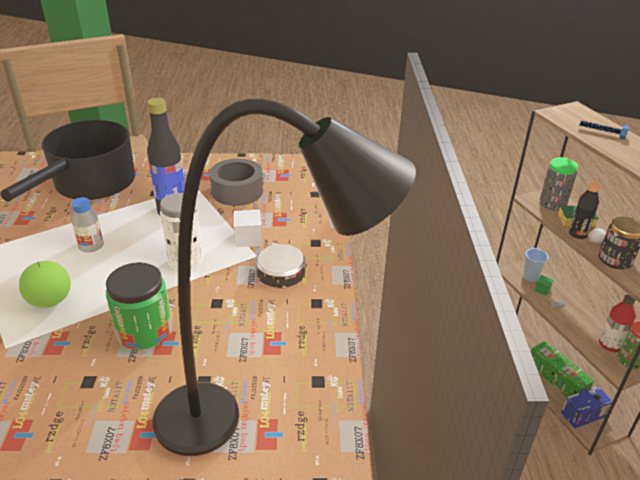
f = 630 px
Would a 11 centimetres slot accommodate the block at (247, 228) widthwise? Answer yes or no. Yes.
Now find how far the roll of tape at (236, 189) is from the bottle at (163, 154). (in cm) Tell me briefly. Looks like 16.5 centimetres.
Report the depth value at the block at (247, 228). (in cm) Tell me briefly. Estimated at 112.9 centimetres.
